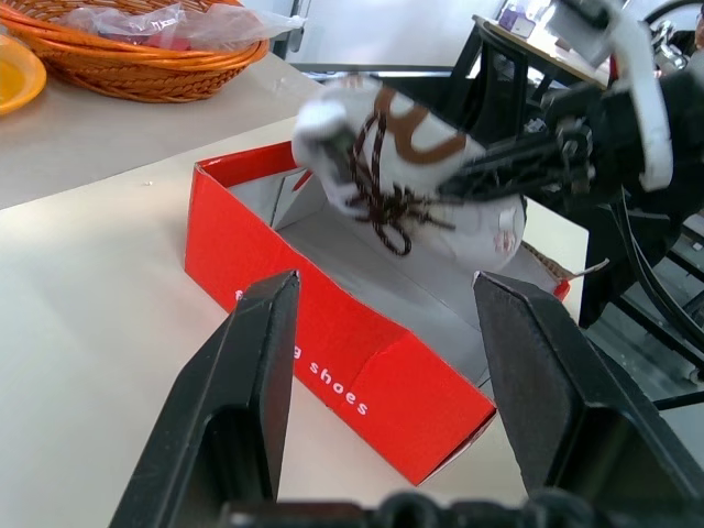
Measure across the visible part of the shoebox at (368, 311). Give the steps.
Actual size ≈ 18.9 cm
Opposite edges: (205, 160), (488, 422)
Apparent size = √((488 − 205)² + (422 − 160)²) = 386 px
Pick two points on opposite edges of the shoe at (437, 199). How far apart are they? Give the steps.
Actual size ≈ 15.1 cm
Opposite edges: (310, 101), (512, 257)
Apparent size = √((512 − 310)² + (257 − 101)²) = 255 px
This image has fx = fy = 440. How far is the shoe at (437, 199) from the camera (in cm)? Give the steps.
Depth = focal length × actual size / apparent size = 440 × 15.1 / 255 = 26.1 cm
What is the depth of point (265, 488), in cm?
6.8
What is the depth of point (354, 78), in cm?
26.0
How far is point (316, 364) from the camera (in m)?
0.224
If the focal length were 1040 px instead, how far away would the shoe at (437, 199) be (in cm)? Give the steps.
Depth = focal length × actual size / apparent size = 1040 × 15.1 / 255 = 61.6 cm
